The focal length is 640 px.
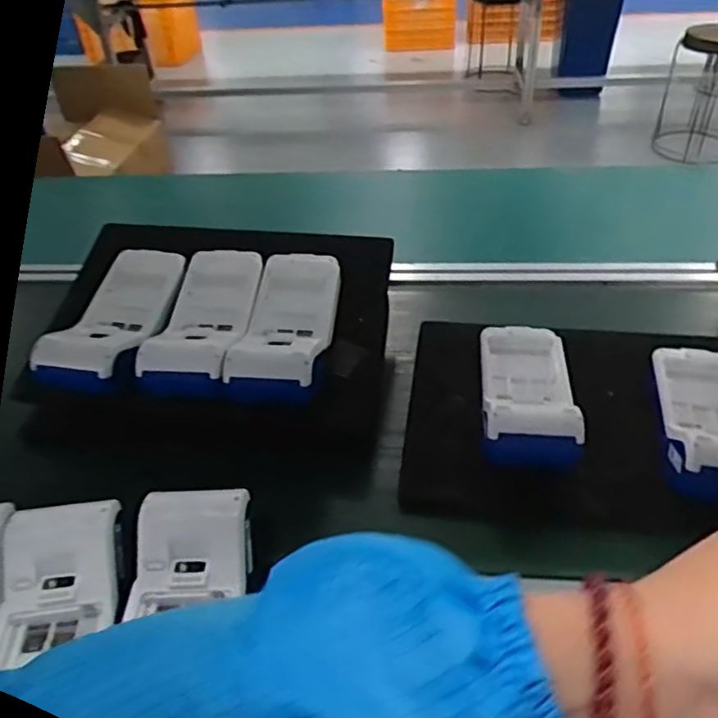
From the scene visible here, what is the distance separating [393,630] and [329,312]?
46.6cm

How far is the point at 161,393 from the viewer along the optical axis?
22.60 inches

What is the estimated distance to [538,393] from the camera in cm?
61.9

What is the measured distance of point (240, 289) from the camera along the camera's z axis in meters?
0.655

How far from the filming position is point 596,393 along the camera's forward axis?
2.021 ft

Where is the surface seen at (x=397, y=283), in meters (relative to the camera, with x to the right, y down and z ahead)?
(0.046, -0.090, 0.763)

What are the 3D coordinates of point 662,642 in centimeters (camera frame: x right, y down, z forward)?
(8.7, 8.1, 18.3)

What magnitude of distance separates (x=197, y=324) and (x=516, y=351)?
1.054 ft

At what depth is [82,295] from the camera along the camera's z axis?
70.7 centimetres

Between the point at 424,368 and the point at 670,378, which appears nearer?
the point at 670,378

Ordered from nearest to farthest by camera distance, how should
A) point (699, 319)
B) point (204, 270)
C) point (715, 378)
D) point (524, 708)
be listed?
point (524, 708), point (715, 378), point (204, 270), point (699, 319)

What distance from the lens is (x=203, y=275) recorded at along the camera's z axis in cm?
66.8

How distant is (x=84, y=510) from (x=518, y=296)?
22.20 inches

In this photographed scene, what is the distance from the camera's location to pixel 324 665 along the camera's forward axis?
0.650 ft

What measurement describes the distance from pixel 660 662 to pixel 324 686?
0.097 metres

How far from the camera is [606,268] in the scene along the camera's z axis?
2.724 feet

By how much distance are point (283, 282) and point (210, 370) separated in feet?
0.427

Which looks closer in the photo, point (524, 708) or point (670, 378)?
point (524, 708)

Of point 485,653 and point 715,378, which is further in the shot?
point 715,378

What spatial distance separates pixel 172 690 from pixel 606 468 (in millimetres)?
440

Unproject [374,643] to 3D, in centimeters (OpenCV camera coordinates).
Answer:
(0.5, 8.8, 19.8)

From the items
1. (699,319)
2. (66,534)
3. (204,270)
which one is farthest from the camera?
(699,319)

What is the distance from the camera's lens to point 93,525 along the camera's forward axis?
47.0 cm
